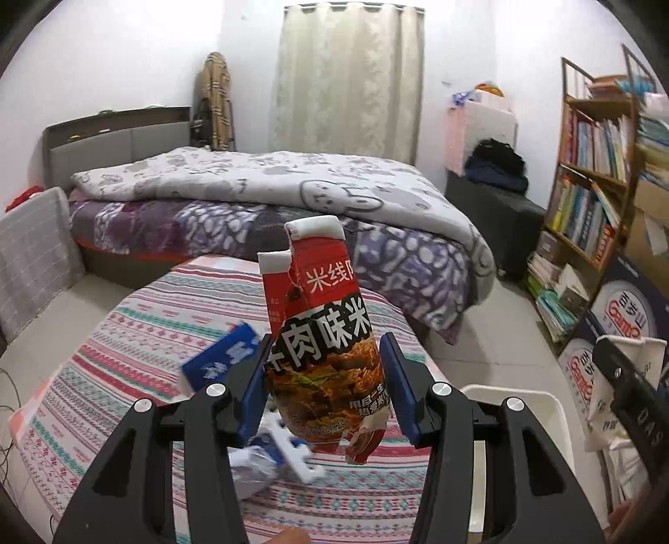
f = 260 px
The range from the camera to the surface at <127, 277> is 84.8 centimetres.
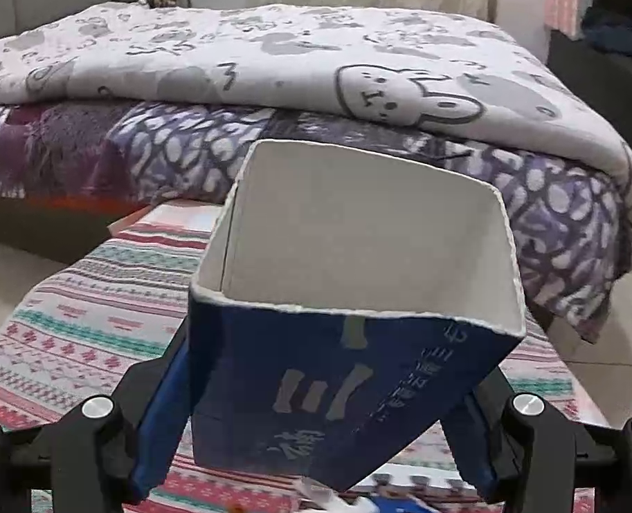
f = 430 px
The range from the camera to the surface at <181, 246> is 50.9 centimetres.
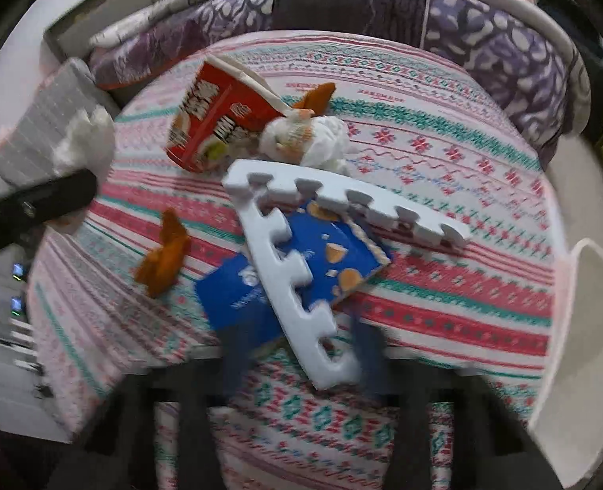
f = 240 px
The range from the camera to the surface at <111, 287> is 16.8 centimetres.
